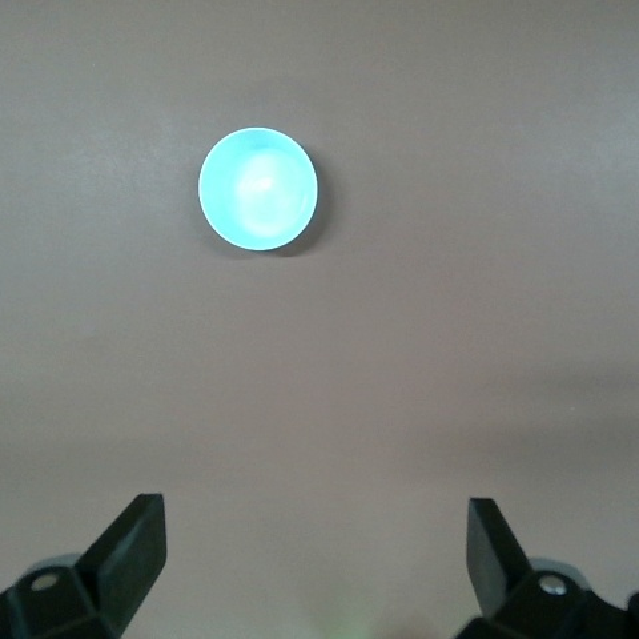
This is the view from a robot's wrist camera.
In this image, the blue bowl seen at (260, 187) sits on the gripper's left.
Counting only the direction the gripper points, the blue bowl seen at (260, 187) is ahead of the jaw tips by 40.5 centimeters.
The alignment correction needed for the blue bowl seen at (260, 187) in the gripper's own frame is 8.6 centimeters left and 15.7 centimeters up.
